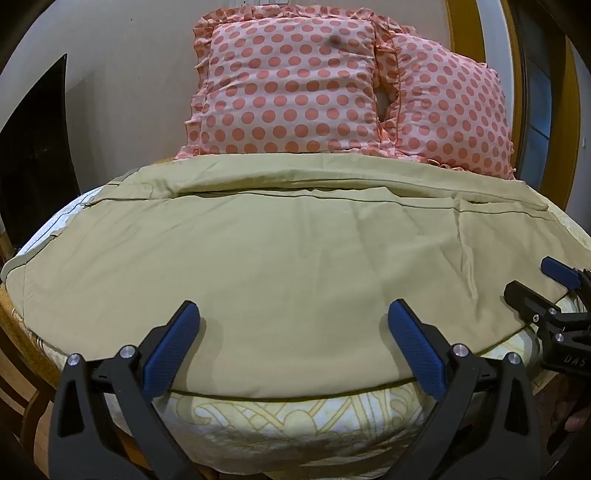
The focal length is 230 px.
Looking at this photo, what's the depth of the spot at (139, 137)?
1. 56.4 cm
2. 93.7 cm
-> 1
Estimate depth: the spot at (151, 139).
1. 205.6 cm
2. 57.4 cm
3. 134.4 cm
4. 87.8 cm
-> 2
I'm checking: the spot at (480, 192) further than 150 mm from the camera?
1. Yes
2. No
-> 1
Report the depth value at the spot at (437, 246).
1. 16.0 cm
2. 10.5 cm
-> 1
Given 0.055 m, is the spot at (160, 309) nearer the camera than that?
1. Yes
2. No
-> 2
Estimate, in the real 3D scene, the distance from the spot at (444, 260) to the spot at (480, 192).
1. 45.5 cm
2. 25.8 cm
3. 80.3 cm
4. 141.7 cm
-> 2
